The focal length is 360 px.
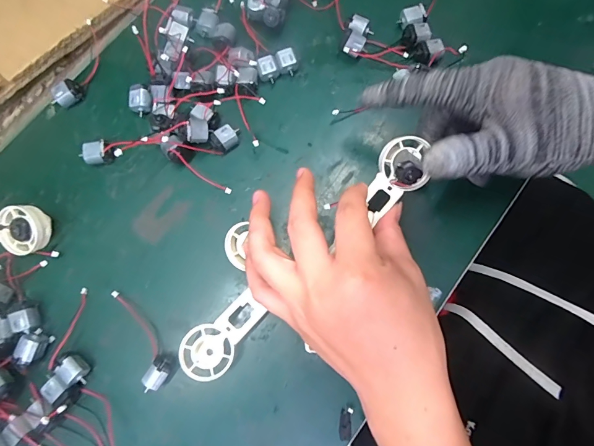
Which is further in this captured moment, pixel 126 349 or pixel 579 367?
pixel 579 367

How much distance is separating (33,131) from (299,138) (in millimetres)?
247

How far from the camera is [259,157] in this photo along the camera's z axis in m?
0.336

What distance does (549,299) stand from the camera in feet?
1.272

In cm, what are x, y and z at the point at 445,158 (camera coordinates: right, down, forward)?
(9.3, -4.0, 22.8)

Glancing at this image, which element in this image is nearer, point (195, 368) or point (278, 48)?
point (195, 368)

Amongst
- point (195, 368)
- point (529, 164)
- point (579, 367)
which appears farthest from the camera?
point (579, 367)

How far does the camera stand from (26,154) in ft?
1.092

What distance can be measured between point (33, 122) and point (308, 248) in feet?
0.973

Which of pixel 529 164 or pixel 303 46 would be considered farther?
pixel 303 46

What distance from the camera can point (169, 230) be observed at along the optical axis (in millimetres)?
322

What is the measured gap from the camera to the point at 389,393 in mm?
224

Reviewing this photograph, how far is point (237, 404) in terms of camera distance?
0.294 metres

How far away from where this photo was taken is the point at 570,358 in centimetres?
35.1

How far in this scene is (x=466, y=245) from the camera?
31.9cm

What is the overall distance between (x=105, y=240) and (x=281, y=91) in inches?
8.33

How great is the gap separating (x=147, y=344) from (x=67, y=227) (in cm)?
12.8

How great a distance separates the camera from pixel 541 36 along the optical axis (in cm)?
37.7

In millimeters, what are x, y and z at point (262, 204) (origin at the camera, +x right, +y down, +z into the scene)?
(-25, -14, 269)

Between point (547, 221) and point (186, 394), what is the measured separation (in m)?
0.456

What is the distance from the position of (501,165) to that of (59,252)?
353mm

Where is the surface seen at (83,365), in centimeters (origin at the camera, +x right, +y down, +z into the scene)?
(-17.0, 11.3, 28.8)

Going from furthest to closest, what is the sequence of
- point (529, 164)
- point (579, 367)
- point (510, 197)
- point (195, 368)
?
point (579, 367) > point (510, 197) > point (195, 368) > point (529, 164)
